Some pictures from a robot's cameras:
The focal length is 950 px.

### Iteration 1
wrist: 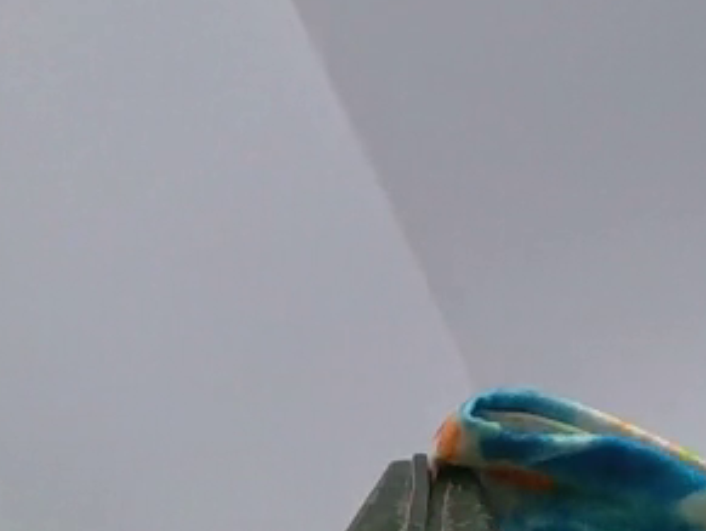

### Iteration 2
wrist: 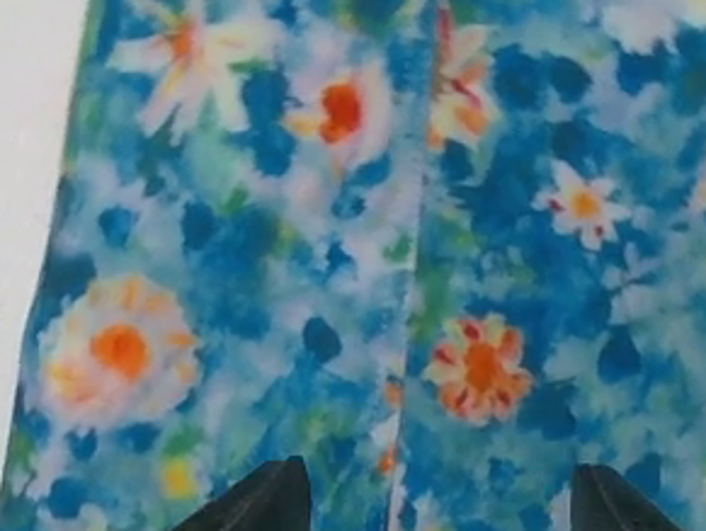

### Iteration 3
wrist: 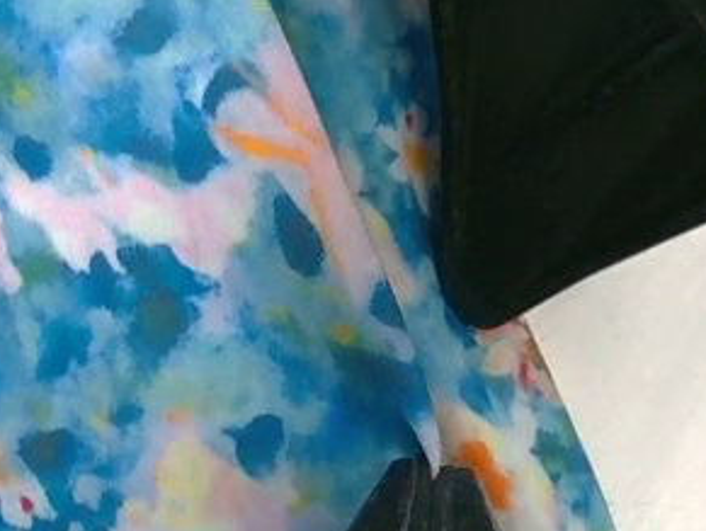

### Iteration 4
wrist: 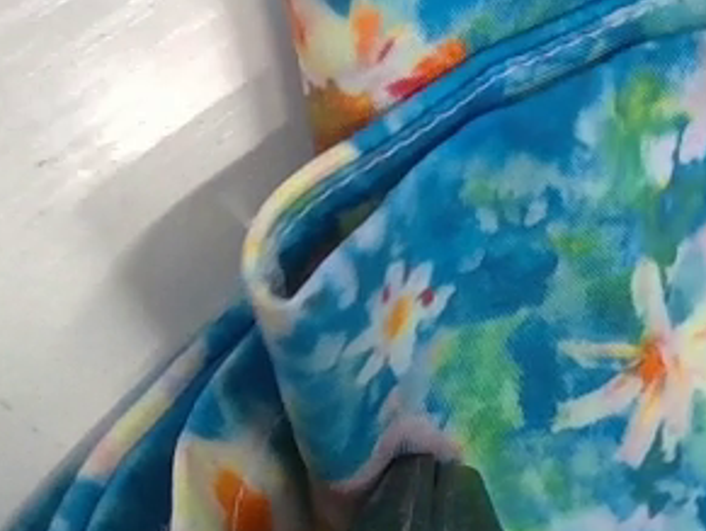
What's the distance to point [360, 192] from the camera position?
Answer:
4.8 inches
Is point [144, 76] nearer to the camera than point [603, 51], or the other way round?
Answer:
Point [144, 76]
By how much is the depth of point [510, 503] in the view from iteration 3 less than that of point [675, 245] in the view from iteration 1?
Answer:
21.5 inches
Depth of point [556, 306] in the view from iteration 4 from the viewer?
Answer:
5.5 inches
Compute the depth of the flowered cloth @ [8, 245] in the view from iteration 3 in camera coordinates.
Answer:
6.7 inches
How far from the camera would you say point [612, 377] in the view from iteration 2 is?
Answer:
8.7 inches
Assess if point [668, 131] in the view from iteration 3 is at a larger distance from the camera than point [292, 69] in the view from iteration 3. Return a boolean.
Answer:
False
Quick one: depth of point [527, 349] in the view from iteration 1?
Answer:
32.0 inches
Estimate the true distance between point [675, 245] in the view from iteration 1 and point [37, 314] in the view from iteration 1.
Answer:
19.4 inches
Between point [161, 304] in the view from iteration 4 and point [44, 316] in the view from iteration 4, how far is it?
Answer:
0.5 inches
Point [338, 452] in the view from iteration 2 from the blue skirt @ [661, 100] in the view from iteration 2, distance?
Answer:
4.5 inches
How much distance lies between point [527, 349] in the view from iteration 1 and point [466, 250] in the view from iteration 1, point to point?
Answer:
4.2 inches
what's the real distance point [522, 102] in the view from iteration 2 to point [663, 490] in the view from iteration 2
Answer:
3.9 inches
